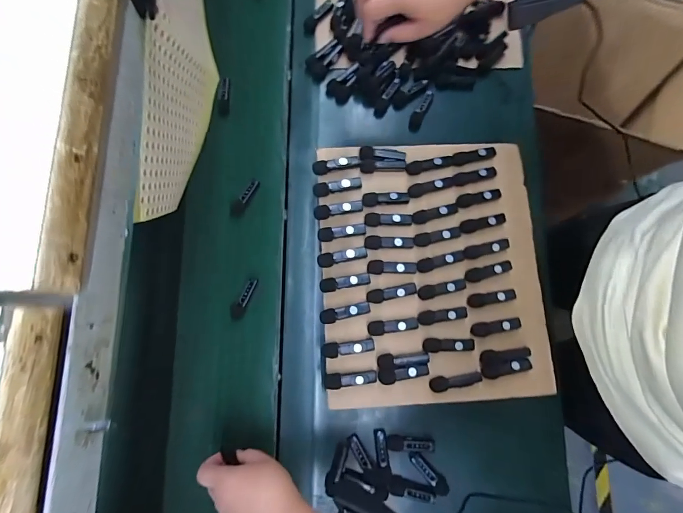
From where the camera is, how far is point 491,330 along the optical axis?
0.486 meters

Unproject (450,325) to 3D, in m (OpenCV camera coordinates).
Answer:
(0.143, 0.091, 0.485)

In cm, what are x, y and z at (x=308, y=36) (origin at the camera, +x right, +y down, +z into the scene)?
(-5.8, -38.3, 64.5)

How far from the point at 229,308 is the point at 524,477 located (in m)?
0.496

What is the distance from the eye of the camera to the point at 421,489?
510 millimetres

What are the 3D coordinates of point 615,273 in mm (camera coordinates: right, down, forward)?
(301, 19, 406)

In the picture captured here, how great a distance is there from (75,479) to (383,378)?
1.236ft

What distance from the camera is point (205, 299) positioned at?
558 millimetres

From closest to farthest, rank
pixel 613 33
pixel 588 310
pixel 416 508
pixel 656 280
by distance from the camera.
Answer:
pixel 656 280
pixel 588 310
pixel 416 508
pixel 613 33

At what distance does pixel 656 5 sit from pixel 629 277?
0.670m

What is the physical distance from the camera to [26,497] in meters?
0.104

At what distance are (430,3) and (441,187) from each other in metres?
0.216

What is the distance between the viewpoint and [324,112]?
24.01 inches

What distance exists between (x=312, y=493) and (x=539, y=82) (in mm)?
767

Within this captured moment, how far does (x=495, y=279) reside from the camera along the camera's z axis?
498mm

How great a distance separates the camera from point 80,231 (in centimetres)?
12.3

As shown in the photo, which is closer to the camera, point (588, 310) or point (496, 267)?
point (588, 310)

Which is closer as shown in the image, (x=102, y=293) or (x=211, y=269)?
(x=102, y=293)

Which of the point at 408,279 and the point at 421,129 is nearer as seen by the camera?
the point at 408,279

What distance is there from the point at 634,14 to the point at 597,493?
1.362 m

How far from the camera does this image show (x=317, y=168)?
510mm

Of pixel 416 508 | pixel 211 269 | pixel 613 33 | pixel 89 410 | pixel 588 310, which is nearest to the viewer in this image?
pixel 89 410

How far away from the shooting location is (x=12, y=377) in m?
0.102
